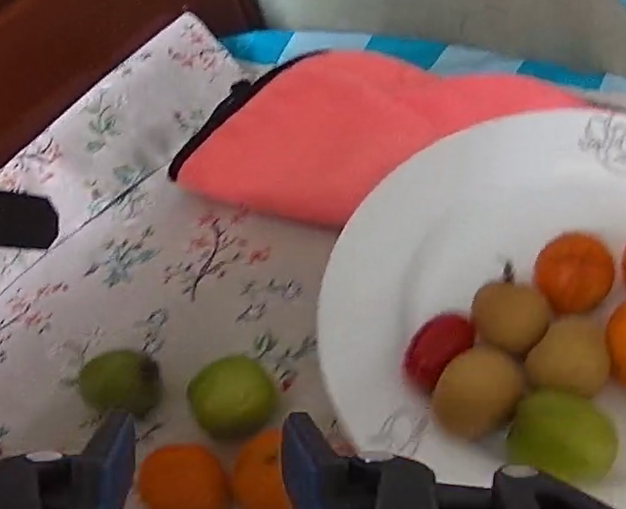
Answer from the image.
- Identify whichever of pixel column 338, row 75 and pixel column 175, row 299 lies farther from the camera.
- pixel column 338, row 75
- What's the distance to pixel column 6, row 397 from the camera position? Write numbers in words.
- twenty-nine centimetres
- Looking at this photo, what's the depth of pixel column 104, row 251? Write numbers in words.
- thirty-five centimetres
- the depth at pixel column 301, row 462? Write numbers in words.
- eleven centimetres
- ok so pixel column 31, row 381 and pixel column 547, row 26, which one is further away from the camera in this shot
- pixel column 547, row 26
